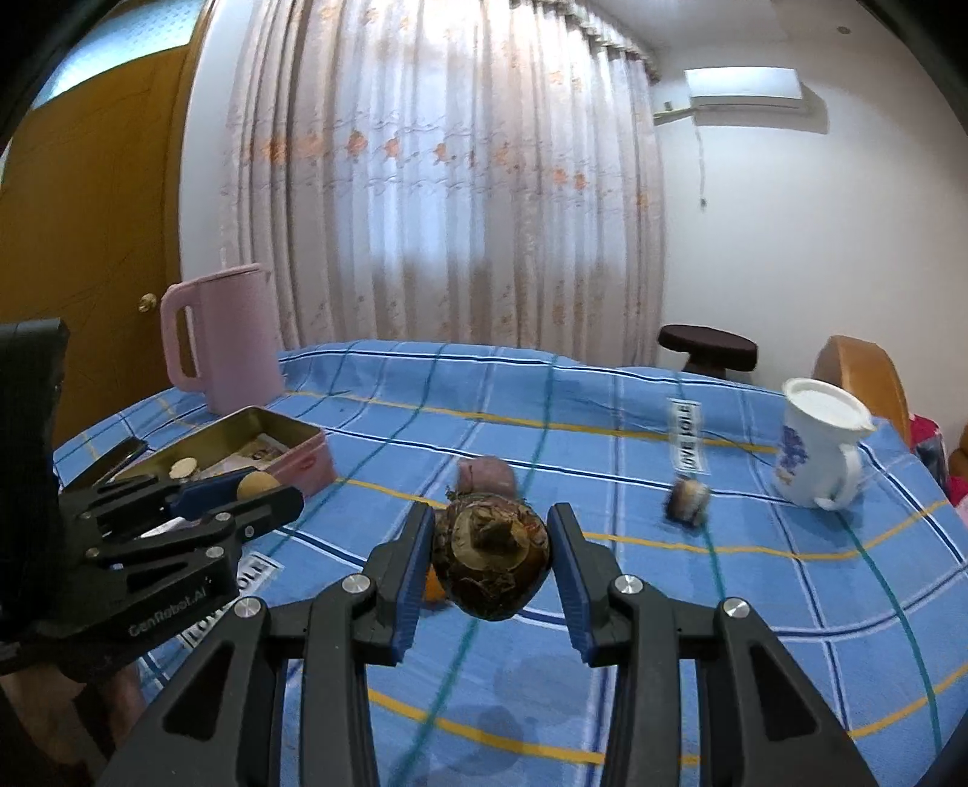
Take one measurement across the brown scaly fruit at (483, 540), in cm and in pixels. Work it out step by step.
True size ≈ 3.6 cm
Edge pixels: (434, 571), (533, 510)
Size in pixels = √((533 − 434)² + (571 − 510)²) = 116 px
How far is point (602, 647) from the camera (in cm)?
6.4
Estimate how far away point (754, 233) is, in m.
1.68
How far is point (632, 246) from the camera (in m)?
1.94
